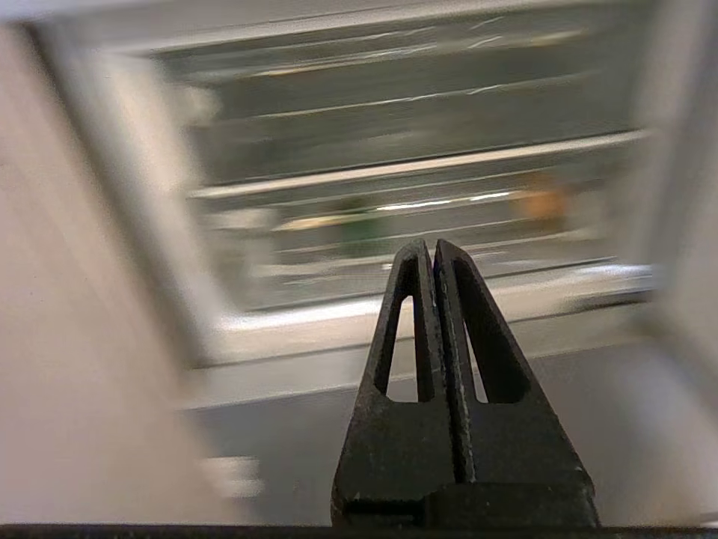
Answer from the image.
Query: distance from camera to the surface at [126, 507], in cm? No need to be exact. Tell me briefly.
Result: Looks like 80 cm.
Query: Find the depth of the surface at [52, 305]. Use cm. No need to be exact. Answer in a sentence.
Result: It's about 57 cm away.
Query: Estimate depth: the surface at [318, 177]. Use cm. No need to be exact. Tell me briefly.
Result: 51 cm from the camera.
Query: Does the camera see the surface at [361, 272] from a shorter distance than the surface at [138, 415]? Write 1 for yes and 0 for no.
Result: 1
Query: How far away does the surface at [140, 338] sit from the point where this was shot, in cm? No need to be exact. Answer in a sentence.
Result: It's roughly 61 cm from the lens.
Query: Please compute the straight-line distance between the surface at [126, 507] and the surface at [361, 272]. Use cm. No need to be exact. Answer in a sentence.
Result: The distance is about 58 cm.
